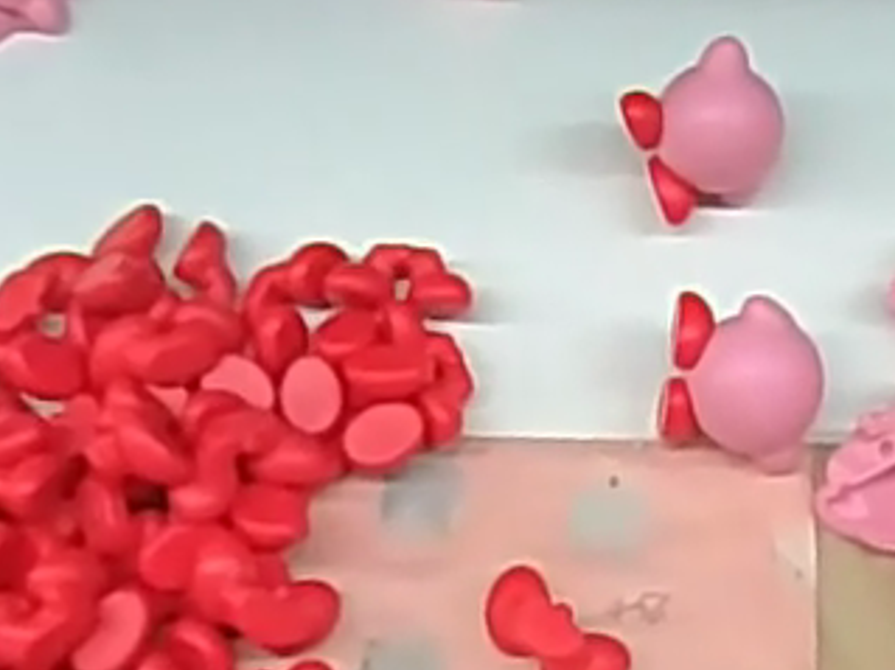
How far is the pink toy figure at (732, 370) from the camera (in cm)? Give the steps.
Edge pixels: (761, 294), (762, 467)
Actual size ≈ 3.7 cm
Apparent size = √((762 - 761)² + (467 - 294)²) = 173 px
Focal length ≈ 1690 px
Depth = focal length · actual size / apparent size = 1690 · 3.7 / 173 = 36.1 cm
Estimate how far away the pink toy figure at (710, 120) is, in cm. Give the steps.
Edge pixels: (685, 68), (742, 204)
Actual size ≈ 3.3 cm
Apparent size = √((742 - 685)² + (204 - 68)²) = 147 px
Depth = focal length · actual size / apparent size = 1690 · 3.3 / 147 = 37.9 cm
